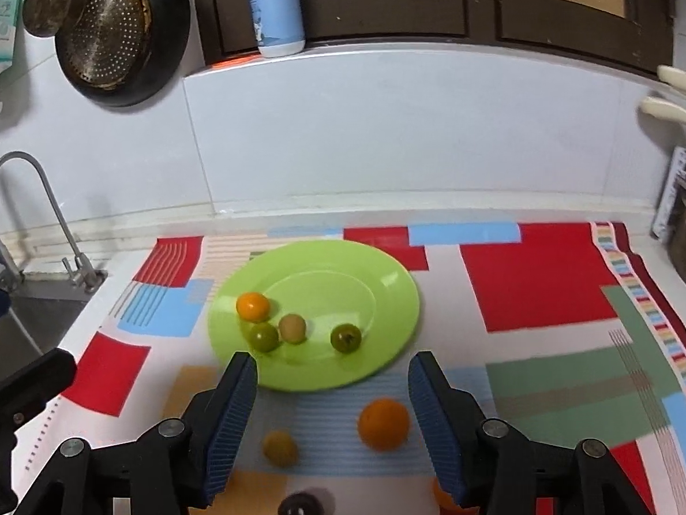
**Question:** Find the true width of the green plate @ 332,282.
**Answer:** 21.5 cm

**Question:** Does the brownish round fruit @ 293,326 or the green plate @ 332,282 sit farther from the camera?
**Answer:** the green plate

